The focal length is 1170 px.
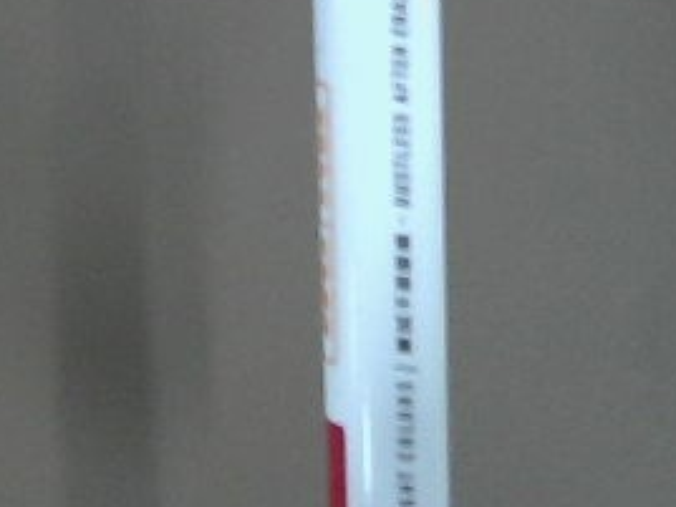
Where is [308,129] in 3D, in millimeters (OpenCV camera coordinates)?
(-6, -24, 227)

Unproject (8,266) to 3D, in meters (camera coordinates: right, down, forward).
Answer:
(-0.063, 0.002, 0.225)

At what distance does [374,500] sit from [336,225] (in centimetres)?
2.9

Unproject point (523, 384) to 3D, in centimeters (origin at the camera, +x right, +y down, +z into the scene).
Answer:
(3.6, 2.5, 23.3)

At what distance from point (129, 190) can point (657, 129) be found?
0.342 feet

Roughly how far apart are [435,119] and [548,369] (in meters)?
0.120

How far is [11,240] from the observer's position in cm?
22.5

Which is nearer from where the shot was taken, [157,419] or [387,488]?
[387,488]

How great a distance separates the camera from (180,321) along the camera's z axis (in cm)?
22.8

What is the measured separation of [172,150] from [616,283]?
9.1 centimetres

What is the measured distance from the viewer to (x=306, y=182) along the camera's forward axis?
0.228 metres

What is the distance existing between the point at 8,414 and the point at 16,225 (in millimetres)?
36

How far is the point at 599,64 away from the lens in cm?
23.0

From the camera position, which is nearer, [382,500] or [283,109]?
[382,500]

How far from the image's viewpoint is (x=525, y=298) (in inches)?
9.14

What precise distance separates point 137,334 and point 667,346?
104 millimetres

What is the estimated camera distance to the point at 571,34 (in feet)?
0.752

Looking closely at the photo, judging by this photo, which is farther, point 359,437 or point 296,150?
point 296,150

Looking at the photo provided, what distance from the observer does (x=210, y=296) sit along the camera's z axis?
0.748 ft

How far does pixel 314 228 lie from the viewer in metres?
0.228

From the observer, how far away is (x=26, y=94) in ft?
0.732
